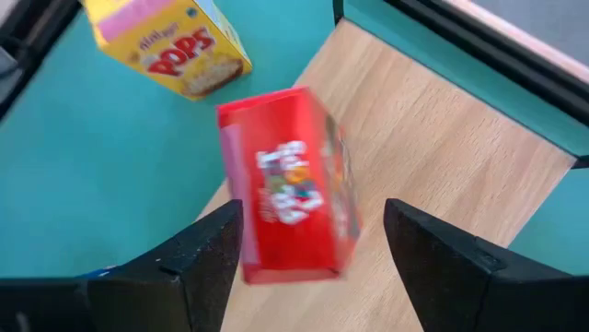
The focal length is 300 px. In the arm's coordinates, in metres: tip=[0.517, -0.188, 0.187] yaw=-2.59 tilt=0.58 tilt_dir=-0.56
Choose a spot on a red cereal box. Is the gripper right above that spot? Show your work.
Red cereal box: pixel (285, 152)
Where the gripper would land: (322, 216)
Gap right in the picture ~ -0.014 m
Gap up in the picture ~ 0.024 m
Picture right, in the arm's axes = (cos(yaw), sin(yaw)) = (cos(-2.59), sin(-2.59)) = (-0.852, -0.524)
Picture up, in the arm's axes = (-sin(yaw), cos(yaw)) = (0.524, -0.852)
Move = gap right * picture right + gap up * picture up = -0.014 * (-0.852, -0.524) + 0.024 * (0.524, -0.852) = (0.025, -0.013) m
New position = tip + move = (0.517, -0.188) + (0.025, -0.013) = (0.542, -0.201) m
Distance to move = sqrt(0.025**2 + (-0.013)**2) = 0.028 m
Lined up (within 0.02 m)? 0.028 >= 0.02, so no
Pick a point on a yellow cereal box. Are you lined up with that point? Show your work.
Yellow cereal box: pixel (170, 37)
Where the gripper would land: (322, 216)
Gap right in the picture ~ -0.116 m
Gap up in the picture ~ 0.121 m
Picture right, in the arm's axes = (cos(yaw), sin(yaw)) = (cos(-2.59), sin(-2.59)) = (-0.852, -0.524)
Picture up, in the arm's axes = (-sin(yaw), cos(yaw)) = (0.524, -0.852)
Move = gap right * picture right + gap up * picture up = -0.116 * (-0.852, -0.524) + 0.121 * (0.524, -0.852) = (0.162, -0.042) m
New position = tip + move = (0.517, -0.188) + (0.162, -0.042) = (0.679, -0.230) m
Distance to move = sqrt(0.162**2 + (-0.042)**2) = 0.167 m
Lined up (within 0.02 m)? 0.167 >= 0.02, so no
